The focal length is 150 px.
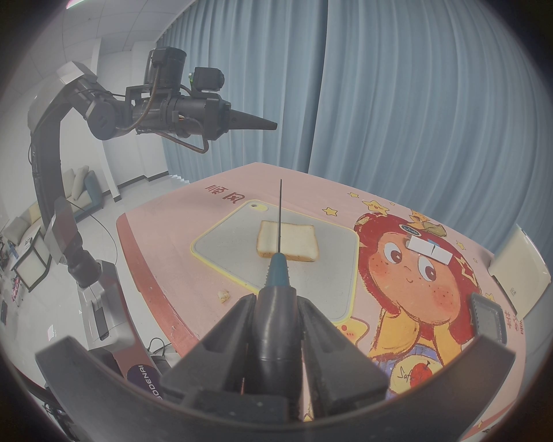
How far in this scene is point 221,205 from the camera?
341 mm

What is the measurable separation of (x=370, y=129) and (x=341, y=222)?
0.823 metres

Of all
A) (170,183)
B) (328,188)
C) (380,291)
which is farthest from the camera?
(170,183)

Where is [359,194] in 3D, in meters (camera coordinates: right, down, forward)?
(0.272, -0.086, 0.448)

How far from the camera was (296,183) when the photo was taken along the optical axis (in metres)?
0.475

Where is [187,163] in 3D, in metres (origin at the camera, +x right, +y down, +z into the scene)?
(-1.371, -0.877, 2.018)

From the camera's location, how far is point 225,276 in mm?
191

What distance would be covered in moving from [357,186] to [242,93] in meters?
1.179

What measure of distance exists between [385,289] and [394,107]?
3.121 ft

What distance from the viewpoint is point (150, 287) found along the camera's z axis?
0.159 m

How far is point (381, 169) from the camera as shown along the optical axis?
30.29 inches

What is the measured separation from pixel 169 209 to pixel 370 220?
19.17 inches

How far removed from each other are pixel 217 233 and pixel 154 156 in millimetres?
3382

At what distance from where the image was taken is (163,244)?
0.742 ft

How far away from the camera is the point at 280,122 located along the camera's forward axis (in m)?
0.962

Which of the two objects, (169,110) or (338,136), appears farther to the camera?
(338,136)

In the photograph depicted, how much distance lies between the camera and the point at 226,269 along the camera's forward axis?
20.0cm

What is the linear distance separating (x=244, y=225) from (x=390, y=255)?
0.929 feet

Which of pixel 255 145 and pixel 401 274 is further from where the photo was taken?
pixel 255 145

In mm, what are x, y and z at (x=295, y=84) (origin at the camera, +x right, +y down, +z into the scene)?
(128, -907, 775)

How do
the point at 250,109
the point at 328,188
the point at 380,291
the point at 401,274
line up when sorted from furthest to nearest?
the point at 250,109 > the point at 328,188 > the point at 401,274 > the point at 380,291

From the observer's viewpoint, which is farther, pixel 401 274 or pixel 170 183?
pixel 170 183

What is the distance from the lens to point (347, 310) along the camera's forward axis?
157mm
